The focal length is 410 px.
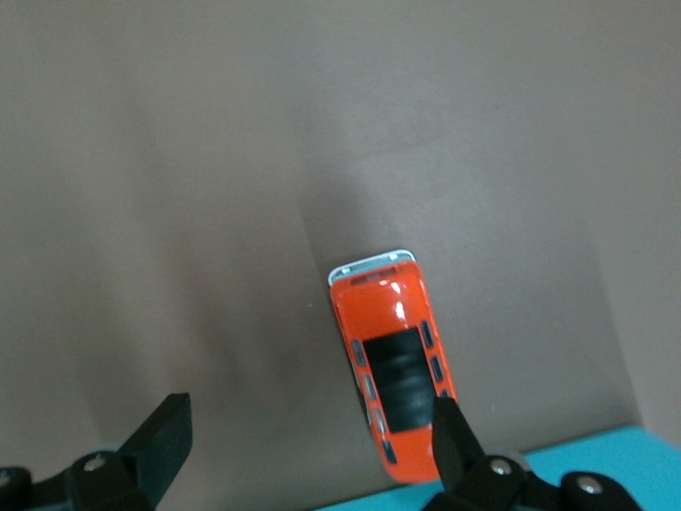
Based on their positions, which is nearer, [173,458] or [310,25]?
[173,458]

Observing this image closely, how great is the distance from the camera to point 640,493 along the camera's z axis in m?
0.206

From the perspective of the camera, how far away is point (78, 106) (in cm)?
24.2

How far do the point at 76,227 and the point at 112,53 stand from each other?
105mm

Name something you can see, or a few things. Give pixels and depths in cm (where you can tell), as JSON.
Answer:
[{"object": "bus", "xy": [393, 363], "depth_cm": 23.4}, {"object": "blue box", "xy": [607, 468]}]

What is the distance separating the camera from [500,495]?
3.72 inches

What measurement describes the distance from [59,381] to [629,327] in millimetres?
354

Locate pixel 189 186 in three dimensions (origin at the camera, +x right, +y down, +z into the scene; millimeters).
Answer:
(-91, -42, 245)

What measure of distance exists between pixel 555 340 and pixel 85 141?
1.008 ft

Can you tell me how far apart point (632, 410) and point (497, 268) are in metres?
0.123

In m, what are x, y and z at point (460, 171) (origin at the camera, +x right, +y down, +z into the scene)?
(0.069, -0.050, 0.241)

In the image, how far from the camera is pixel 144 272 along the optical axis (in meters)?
0.250

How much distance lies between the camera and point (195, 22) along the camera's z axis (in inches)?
9.29

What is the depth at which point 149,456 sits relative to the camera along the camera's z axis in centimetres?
11.7

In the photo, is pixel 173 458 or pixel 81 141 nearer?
pixel 173 458

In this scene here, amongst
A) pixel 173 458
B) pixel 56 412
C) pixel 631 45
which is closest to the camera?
pixel 173 458

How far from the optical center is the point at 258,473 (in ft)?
0.853

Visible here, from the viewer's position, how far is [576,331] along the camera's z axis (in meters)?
0.248
